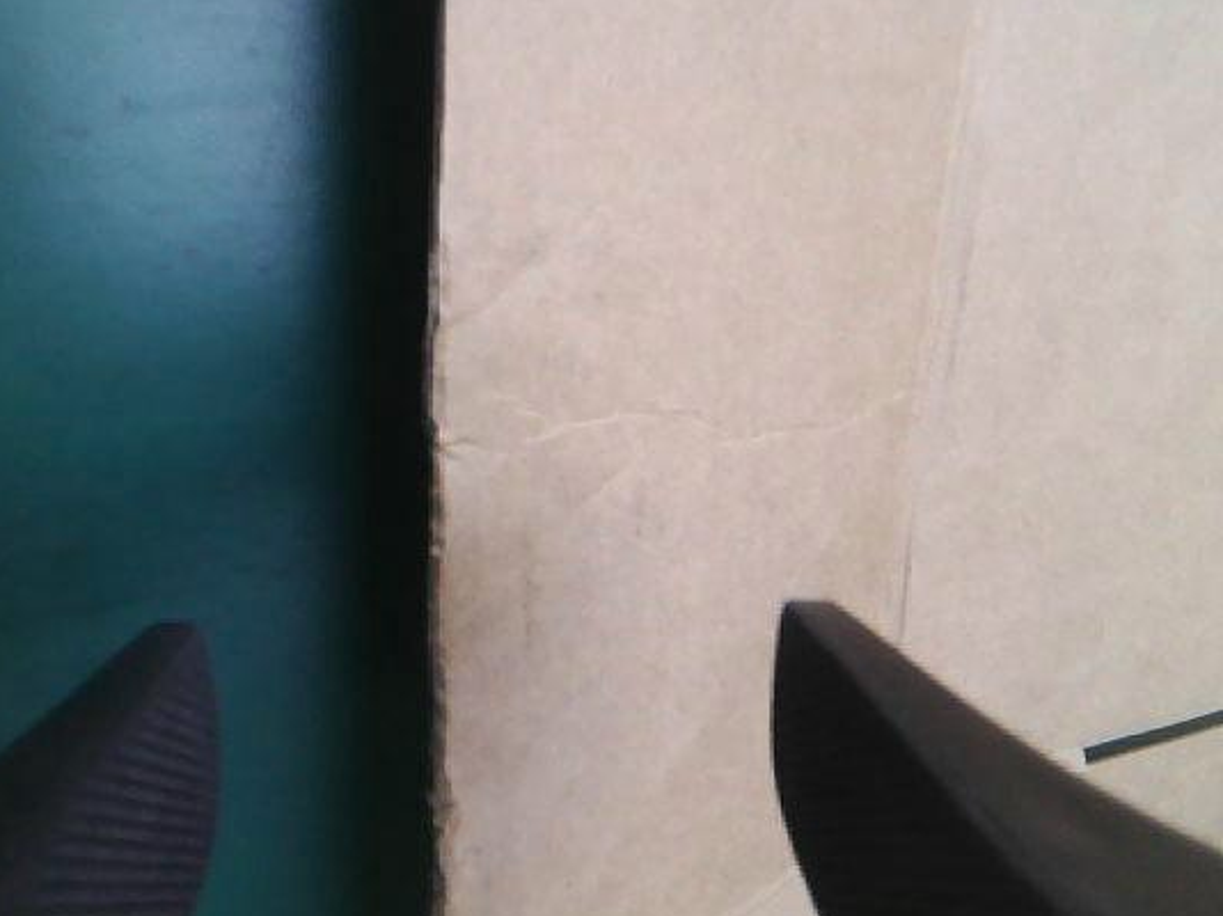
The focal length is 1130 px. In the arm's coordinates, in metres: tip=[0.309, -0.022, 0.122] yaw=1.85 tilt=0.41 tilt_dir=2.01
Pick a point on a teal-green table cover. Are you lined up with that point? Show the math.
Teal-green table cover: pixel (35, 317)
Going straight down, the gripper lands at: (424, 608)
Error right in the picture ≈ -0.038 m
Error up in the picture ≈ 0.036 m
Picture right, in the arm's axes = (cos(yaw), sin(yaw)) = (cos(1.85), sin(1.85)) = (-0.276, 0.961)
Picture up, in the arm's axes = (-sin(yaw), cos(yaw)) = (-0.961, -0.276)
Move = error right · picture right + error up · picture up = -0.038 · (-0.276, 0.961) + 0.036 · (-0.961, -0.276) = (-0.024, -0.046) m
Goal = tip + move = (0.309, -0.022) + (-0.024, -0.046) = (0.285, -0.068) m
Distance to move = √((-0.024)² + (-0.046)²) = 0.052 m
Lined up (within 0.02 m)? 0.052 ≥ 0.02, so no
